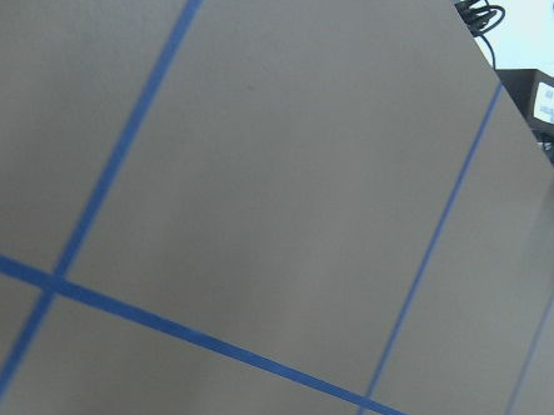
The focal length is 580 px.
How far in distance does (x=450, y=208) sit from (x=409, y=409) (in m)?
0.24

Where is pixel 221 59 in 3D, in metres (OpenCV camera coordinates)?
(-0.039, -0.105, 0.411)

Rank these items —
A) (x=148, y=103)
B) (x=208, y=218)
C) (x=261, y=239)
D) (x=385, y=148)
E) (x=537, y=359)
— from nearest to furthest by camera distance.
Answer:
(x=148, y=103)
(x=208, y=218)
(x=261, y=239)
(x=385, y=148)
(x=537, y=359)

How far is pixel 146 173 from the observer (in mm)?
383

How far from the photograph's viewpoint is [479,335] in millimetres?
786

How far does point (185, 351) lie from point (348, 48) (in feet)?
0.94

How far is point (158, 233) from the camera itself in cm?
39.7

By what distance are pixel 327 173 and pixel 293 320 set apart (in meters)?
0.13

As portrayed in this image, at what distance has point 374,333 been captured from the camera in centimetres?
60.8

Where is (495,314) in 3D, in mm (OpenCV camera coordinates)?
(297, 146, 807)

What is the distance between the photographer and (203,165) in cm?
41.5

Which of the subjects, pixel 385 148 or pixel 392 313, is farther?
pixel 392 313

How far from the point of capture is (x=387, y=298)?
0.61 m

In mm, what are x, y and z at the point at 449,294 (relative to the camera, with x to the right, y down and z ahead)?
(206, 104, 706)

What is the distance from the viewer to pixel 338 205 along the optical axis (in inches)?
20.86

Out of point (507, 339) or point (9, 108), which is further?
point (507, 339)

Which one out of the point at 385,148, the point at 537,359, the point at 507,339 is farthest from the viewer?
the point at 537,359

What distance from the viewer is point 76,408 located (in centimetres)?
37.6

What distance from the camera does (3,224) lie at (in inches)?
12.68

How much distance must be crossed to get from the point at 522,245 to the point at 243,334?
50.8cm

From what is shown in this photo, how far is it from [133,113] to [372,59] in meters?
0.25

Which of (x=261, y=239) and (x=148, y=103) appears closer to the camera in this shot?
(x=148, y=103)

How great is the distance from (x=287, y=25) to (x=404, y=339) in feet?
1.23
